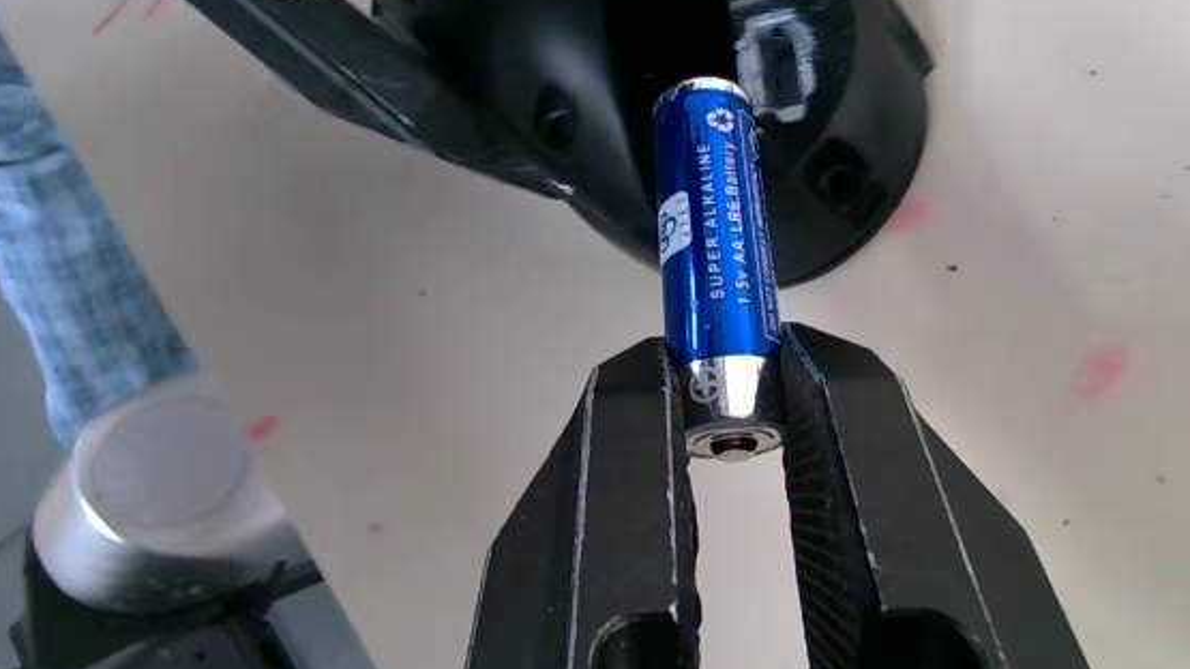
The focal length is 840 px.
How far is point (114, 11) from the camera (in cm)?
21.3
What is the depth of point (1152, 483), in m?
0.122
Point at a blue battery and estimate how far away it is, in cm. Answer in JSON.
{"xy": [712, 228], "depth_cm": 10.6}
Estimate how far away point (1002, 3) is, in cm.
14.0
